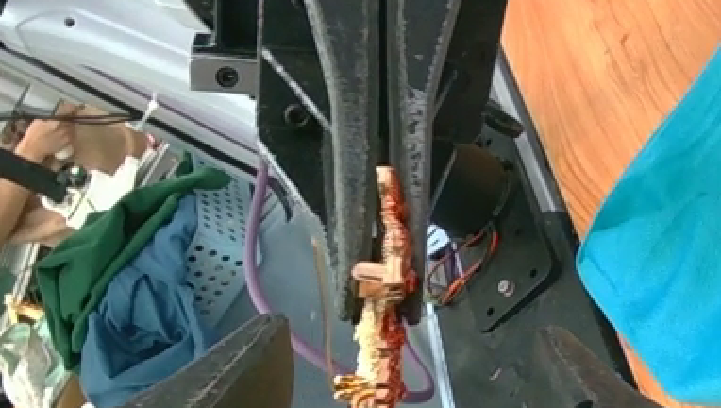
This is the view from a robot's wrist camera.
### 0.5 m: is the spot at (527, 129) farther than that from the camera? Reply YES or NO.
YES.

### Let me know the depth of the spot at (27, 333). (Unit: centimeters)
Approximately 155 cm.

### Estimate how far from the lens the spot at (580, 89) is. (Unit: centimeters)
Approximately 55 cm.

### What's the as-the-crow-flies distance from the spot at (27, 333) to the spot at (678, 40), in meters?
Approximately 1.37 m.

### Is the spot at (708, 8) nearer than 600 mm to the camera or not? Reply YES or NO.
YES.

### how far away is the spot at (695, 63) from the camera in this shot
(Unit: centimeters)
Approximately 47 cm.

